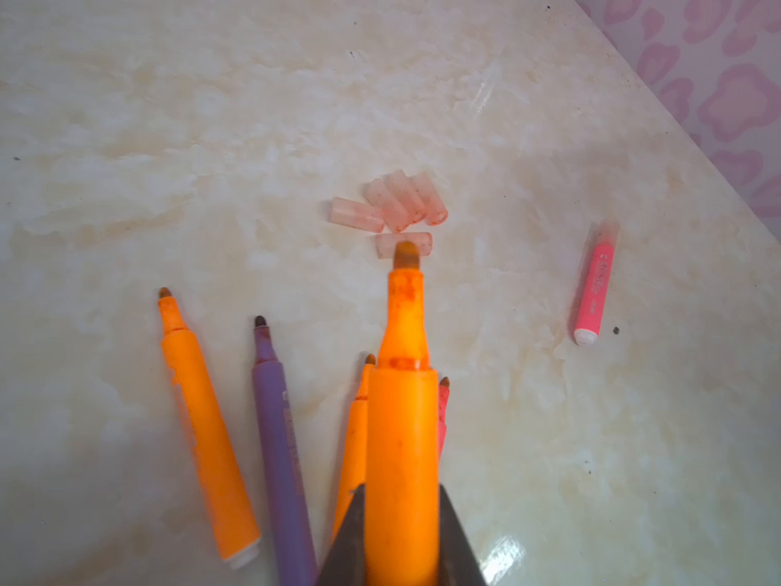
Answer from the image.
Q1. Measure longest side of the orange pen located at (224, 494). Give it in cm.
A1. about 12.3cm

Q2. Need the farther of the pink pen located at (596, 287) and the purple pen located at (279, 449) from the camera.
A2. the pink pen

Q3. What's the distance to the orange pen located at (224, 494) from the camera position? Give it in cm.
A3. about 14.2cm

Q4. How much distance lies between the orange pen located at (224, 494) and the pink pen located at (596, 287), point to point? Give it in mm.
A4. about 273mm

